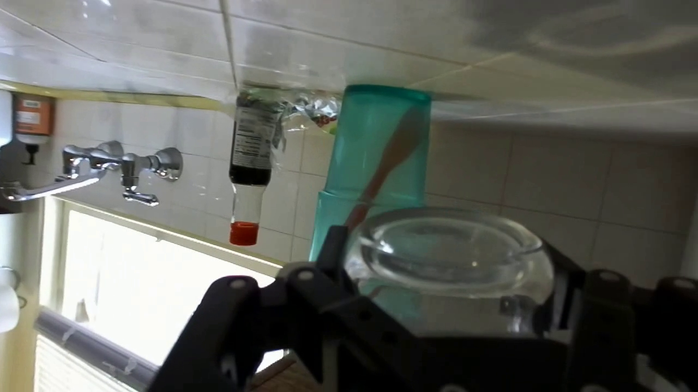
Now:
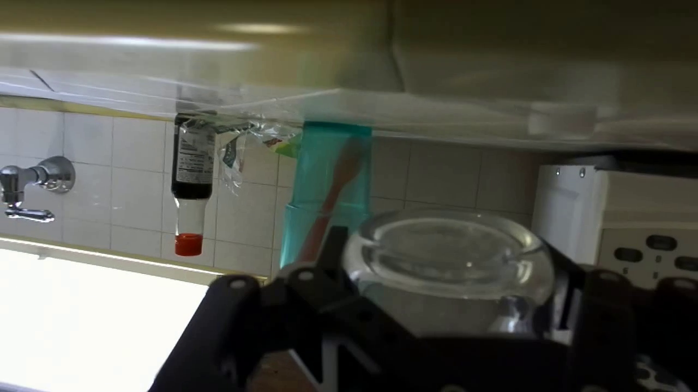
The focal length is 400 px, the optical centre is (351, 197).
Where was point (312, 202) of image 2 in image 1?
[350, 188]
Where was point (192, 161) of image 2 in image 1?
[247, 143]
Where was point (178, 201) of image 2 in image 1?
[234, 187]
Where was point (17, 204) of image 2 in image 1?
[132, 188]
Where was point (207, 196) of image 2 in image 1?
[265, 182]
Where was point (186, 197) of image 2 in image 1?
[242, 182]
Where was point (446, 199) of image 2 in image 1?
[558, 207]
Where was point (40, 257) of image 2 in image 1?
[157, 239]
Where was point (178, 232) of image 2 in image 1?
[233, 219]
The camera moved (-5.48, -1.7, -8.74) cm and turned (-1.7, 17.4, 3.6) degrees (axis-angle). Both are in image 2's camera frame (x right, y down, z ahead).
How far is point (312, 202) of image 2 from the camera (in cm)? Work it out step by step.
In image 1: (350, 188)
Lens distortion: small
Corrected for the turn = (350, 188) rotated by (1.7, -17.4, -3.6) degrees = (224, 179)
Disparity in x = 224 − 312 = -88 px
Pixels from centre = 224 − 351 = -127 px
Depth = (focal length × move right − pixels from centre × move ahead) ÷ disparity = (400 × (-5.48) − (-127) × (-8.74)) ÷ (-88) = (-2192 − 1109.98) ÷ (-88) = -3301.98 ÷ (-88) = 37.5 cm
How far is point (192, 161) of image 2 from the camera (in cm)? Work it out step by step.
In image 1: (247, 143)
Lens distortion: small
Corrected for the turn = (247, 143) rotated by (1.7, -17.4, -3.6) degrees = (96, 134)
Disparity in x = 96 − 192 = -96 px
Pixels from centre = 96 − 351 = -255 px
Depth = (focal length × move right − pixels from centre × move ahead) ÷ disparity = (400 × (-5.48) − (-255) × (-8.74)) ÷ (-96) = (-2192 − 2228.7) ÷ (-96) = -4420.7 ÷ (-96) = 46.0 cm
